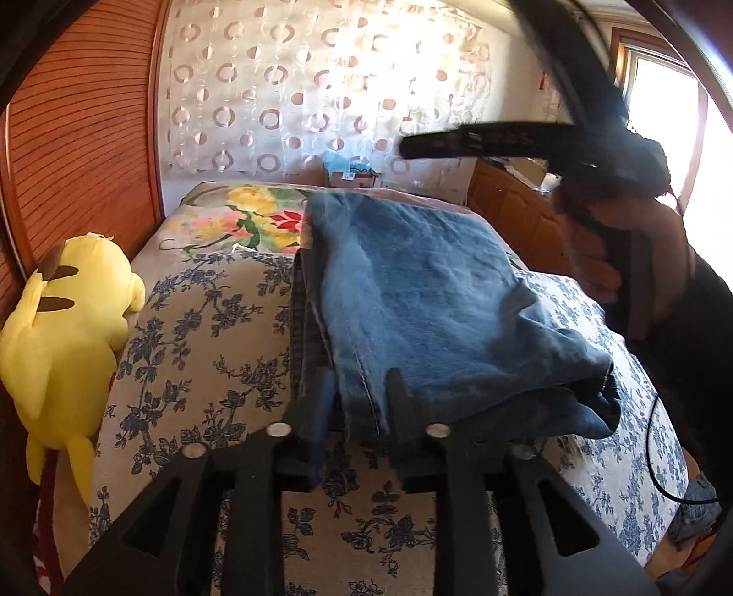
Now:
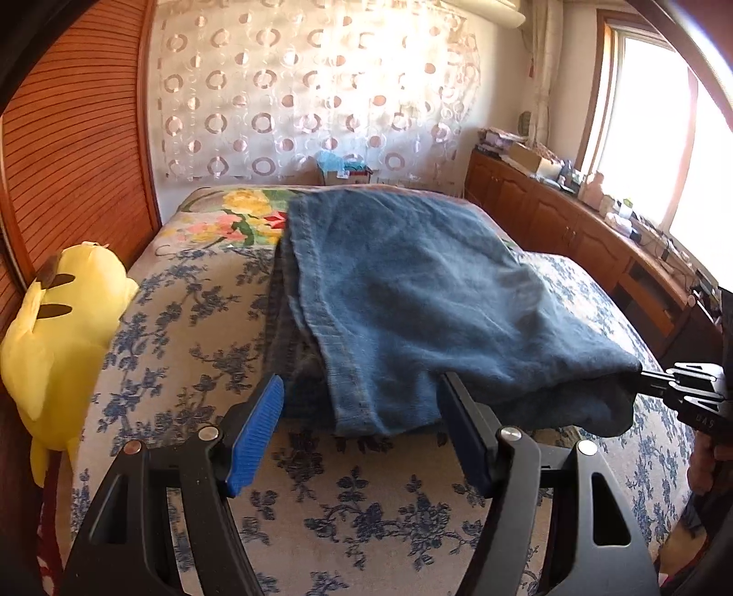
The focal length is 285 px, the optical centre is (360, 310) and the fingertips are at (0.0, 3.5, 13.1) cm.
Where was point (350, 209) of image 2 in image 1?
[368, 216]
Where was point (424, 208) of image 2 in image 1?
[437, 222]
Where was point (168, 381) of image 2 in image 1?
[192, 396]
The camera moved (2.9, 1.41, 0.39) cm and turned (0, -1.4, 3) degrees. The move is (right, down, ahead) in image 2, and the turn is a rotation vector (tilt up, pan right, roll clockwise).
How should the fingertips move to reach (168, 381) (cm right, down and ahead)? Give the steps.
Same point in image 1: (192, 396)
Lens distortion: too large to triangulate
Depth by eye ≈ 16.8 cm
Right of the camera ≈ -14.0 cm
Down from the camera ≈ 5.2 cm
Offset = (right, down, depth) − fingertips = (-14.0, 5.2, 16.8) − (0.0, 3.5, 13.1) = (-14.0, 1.7, 3.7) cm
If I closed now, would that point be between the fingertips? no
